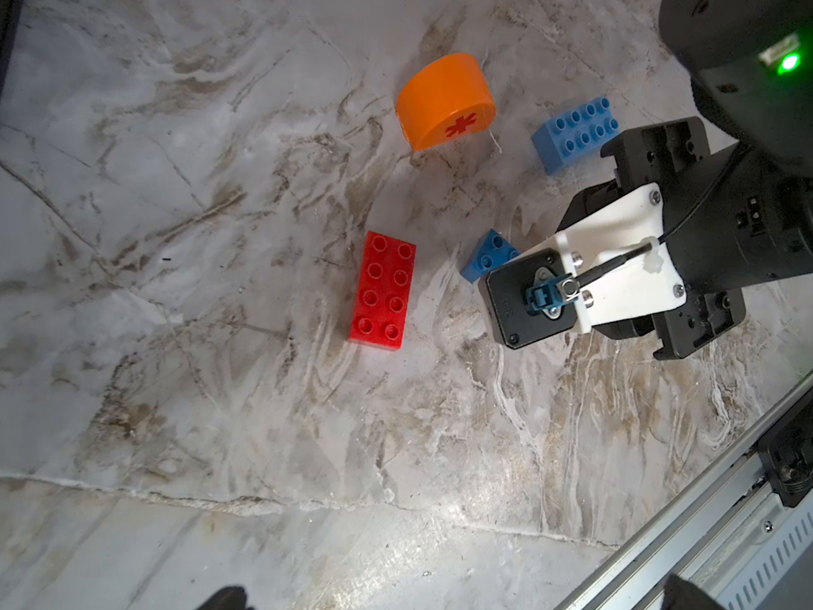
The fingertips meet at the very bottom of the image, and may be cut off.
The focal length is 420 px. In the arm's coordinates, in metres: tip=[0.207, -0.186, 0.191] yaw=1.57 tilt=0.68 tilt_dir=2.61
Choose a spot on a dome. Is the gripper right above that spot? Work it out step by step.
Dome: pixel (444, 101)
Going straight down, the gripper lands at: (347, 483)
Offset right in the image ≈ 0.049 m
Offset up in the image ≈ 0.223 m
Image right, in the arm's axes = (cos(yaw), sin(yaw)) = (cos(1.57), sin(1.57)) = (0.001, 1.000)
Image up, in the arm's axes = (-sin(yaw), cos(yaw)) = (-1.000, 0.001)
Move = offset right × image right + offset up × image up = 0.049 × (0.001, 1.000) + 0.223 × (-1.000, 0.001) = (-0.223, 0.049) m
Goal = tip + move = (0.207, -0.186) + (-0.223, 0.049) = (-0.016, -0.137) m
Distance to move = √((-0.223)² + 0.049²) = 0.228 m
Lined up (within 0.02 m)? 0.228 ≥ 0.02, so no
